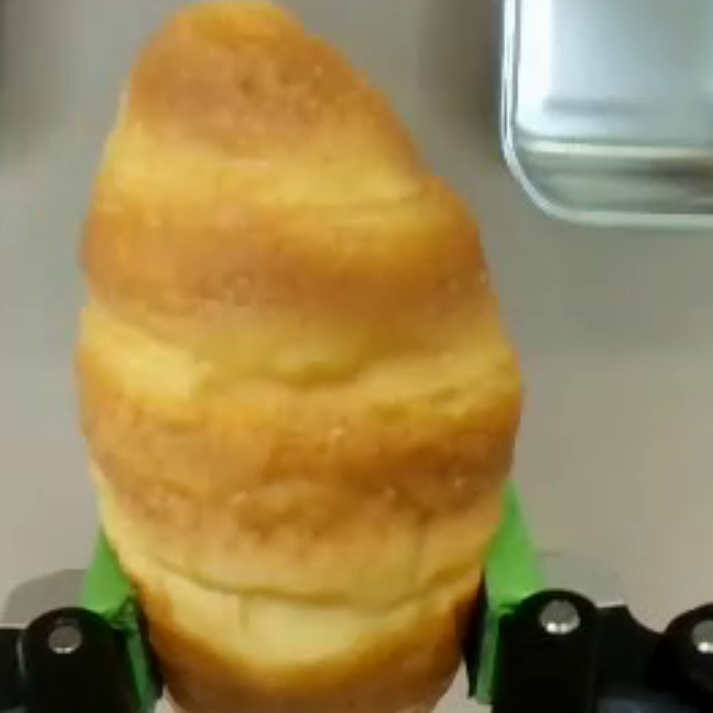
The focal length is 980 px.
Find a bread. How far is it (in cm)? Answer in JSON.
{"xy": [294, 386], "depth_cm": 10.1}
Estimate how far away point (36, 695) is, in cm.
9.2
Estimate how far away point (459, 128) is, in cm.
30.8
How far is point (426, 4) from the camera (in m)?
0.296
